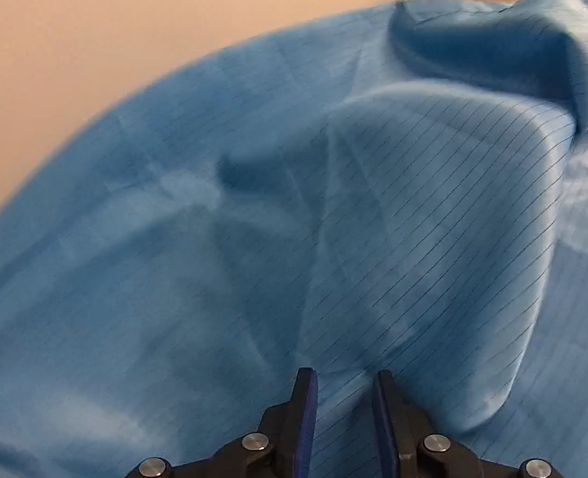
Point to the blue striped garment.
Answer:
(393,237)

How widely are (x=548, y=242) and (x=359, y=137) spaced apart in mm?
74

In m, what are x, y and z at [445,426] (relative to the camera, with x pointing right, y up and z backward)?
(0.041, -0.051, -0.078)

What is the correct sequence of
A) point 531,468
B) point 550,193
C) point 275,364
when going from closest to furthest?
point 531,468 < point 550,193 < point 275,364

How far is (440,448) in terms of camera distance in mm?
61

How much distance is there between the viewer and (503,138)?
3.50 inches

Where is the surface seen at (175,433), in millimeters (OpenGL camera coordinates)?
(-49, -74, -115)

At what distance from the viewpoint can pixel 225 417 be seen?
0.112m

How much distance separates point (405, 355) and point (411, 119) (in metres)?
0.078

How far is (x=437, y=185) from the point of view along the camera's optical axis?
100 mm

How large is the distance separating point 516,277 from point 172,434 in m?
0.134

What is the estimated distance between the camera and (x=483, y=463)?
58 mm

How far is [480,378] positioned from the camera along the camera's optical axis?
78mm

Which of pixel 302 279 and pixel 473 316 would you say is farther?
pixel 302 279

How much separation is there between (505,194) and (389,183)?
38 millimetres

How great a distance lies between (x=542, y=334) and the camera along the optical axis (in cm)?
8.4

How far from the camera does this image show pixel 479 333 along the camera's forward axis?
0.082m

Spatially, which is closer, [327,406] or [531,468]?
[531,468]
